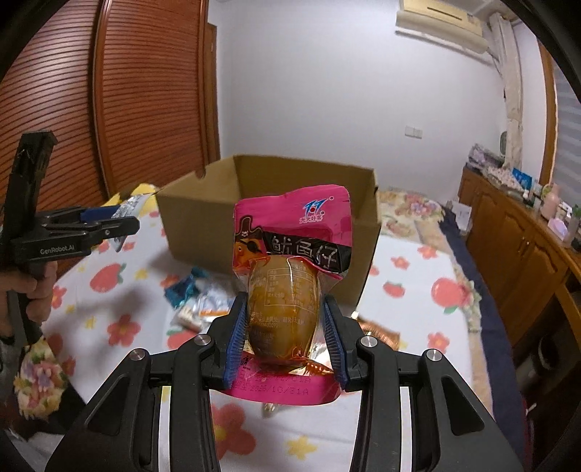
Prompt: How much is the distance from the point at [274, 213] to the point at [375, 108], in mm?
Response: About 2058 mm.

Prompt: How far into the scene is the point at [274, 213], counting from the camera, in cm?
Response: Roughly 12 cm.

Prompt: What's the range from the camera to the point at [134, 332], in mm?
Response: 220 mm.

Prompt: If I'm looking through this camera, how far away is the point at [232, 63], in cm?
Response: It's about 170 cm away.

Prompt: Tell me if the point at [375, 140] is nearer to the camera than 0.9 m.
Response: nope

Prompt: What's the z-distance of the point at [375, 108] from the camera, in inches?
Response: Its depth is about 64 in.

